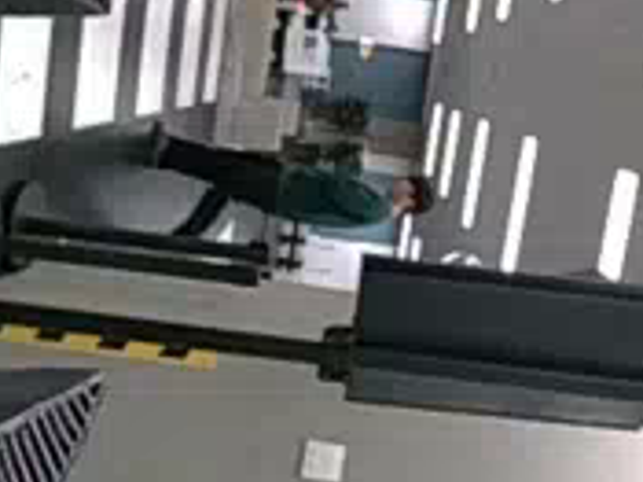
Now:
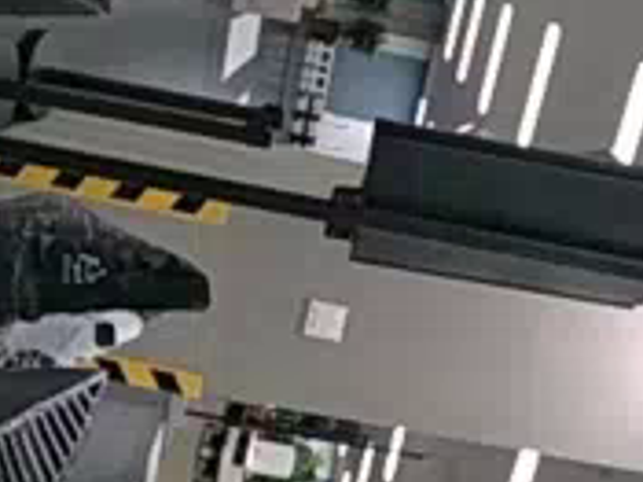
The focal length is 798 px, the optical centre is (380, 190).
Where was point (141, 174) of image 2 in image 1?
[126, 327]
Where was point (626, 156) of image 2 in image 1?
[613, 269]
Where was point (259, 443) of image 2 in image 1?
out of view
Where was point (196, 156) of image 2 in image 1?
[182, 301]
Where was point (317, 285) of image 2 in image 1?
[313, 426]
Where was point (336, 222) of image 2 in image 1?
[328, 364]
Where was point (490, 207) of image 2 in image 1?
[483, 339]
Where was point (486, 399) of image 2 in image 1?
out of view
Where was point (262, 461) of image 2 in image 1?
out of view
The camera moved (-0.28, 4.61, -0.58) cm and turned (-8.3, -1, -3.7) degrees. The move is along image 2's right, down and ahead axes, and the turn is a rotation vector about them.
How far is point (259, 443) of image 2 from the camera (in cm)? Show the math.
Same point in image 1: out of view, so can't triangulate
Depth ≈ 845.8 cm
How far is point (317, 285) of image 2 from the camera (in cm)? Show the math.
Same point in image 1: (313, 426)
Lens distortion: small
Corrected for the turn = (313, 426) rotated by (8.3, 1, 3.7) degrees = (318, 300)
Parallax in y = 300 - 285 = 15 px
Pixels from centre = 300 - 190 = 110 px
Depth = (focal length * move down - pixels from centre * move ahead) / parallax = (798 * 4.61 - 110 * (-0.58)) / 15 = (3678.78 - (-63.8)) / 15 = 3742.58 / 15 = 249.5 cm
